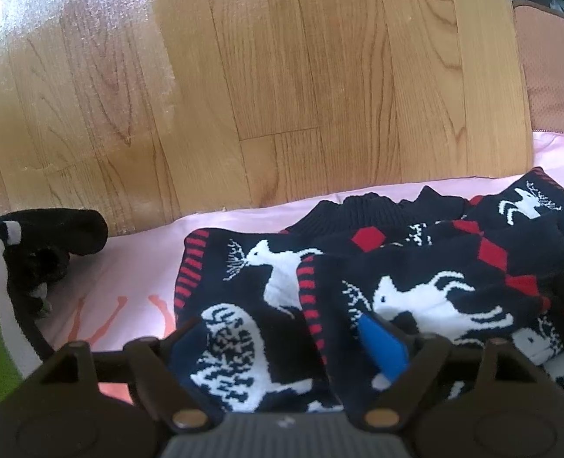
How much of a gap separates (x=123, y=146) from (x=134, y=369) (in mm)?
309

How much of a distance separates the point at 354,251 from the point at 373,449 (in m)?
0.163

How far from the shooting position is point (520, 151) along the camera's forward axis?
31.4 centimetres

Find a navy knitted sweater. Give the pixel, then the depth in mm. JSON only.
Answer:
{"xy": [399, 278], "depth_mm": 166}

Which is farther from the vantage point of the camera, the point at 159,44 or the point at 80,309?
the point at 159,44

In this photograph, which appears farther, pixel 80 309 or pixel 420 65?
pixel 420 65

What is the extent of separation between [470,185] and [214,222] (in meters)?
0.288

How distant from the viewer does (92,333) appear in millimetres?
201

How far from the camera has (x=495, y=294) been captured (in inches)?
5.13

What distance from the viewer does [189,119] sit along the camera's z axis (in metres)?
0.316

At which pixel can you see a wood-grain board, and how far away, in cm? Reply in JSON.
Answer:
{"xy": [261, 68], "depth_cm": 29.5}

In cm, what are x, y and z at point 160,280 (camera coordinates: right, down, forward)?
(-10.1, 4.2, 25.4)

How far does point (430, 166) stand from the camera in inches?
13.62

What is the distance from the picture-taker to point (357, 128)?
0.329m

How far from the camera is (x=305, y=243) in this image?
0.731 feet

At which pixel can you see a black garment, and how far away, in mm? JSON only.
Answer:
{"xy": [55, 238], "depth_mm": 235}

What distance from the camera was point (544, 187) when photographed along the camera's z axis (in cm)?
20.4

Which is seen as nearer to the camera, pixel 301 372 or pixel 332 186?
pixel 301 372

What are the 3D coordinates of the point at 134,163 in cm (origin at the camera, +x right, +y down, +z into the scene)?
(-16.5, -7.5, 33.2)

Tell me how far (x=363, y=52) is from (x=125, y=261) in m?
0.319
